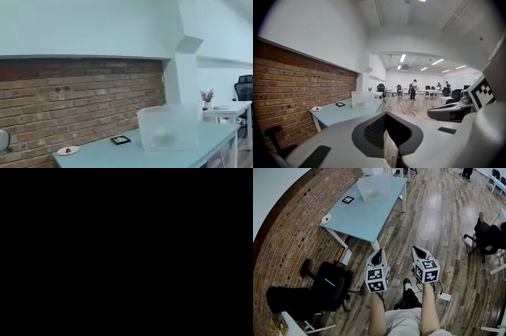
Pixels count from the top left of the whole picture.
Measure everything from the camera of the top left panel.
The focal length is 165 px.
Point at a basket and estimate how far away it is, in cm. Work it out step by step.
Location: (170, 125)
Endpoints: (139, 128), (198, 126)
Span in the image = √((198 − 139)² + (128 − 126)²) = 59 px
Real span ≈ 33.4 cm
Distance from the camera = focal length × real span / span in the image = 165 × 33.4 / 59 = 93.4 cm
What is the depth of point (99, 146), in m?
1.106
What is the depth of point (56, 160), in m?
0.901
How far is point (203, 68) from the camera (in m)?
2.387
